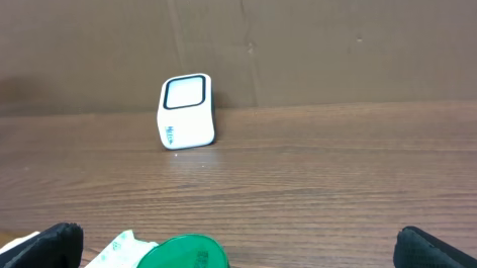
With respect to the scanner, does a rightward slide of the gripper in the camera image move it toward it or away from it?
away from it
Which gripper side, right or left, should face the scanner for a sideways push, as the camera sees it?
left
